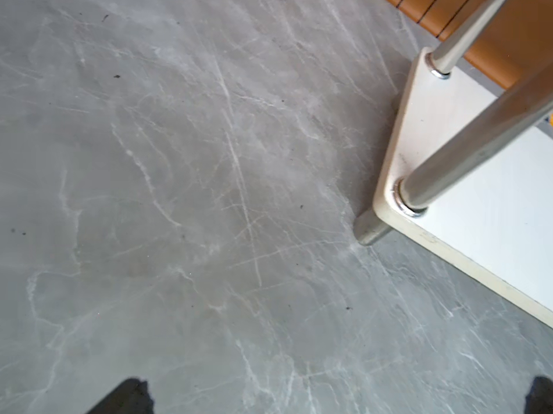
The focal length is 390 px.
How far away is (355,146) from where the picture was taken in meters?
0.36

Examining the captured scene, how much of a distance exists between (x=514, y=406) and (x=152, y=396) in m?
0.28

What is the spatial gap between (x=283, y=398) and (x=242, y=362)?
3.3cm

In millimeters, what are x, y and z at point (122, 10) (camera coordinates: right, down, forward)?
(-122, -152, 335)

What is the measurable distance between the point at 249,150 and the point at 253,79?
72 millimetres

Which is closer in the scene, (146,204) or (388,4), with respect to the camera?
(146,204)

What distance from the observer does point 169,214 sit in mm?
278

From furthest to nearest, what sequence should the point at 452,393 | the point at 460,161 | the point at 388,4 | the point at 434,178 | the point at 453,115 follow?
the point at 388,4
the point at 453,115
the point at 452,393
the point at 434,178
the point at 460,161

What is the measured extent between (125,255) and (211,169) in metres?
0.08

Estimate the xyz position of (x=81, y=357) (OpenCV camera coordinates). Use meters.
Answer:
(-0.100, 0.073, 0.233)

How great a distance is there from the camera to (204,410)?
240mm

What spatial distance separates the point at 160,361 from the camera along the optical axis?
243 mm

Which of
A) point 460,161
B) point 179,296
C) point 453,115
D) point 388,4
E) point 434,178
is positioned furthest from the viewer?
point 388,4

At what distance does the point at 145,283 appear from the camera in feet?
0.84

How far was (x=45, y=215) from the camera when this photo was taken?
0.26 meters

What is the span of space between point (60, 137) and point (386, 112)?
0.29m

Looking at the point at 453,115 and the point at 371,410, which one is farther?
the point at 453,115

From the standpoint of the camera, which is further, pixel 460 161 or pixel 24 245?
pixel 24 245

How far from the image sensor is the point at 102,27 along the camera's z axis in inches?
12.67

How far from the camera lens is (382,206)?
26.7 cm

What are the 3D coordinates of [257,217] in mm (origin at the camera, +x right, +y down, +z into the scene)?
(-12, 6, 299)

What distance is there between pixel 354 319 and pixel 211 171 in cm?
14.8

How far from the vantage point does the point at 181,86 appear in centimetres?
32.5
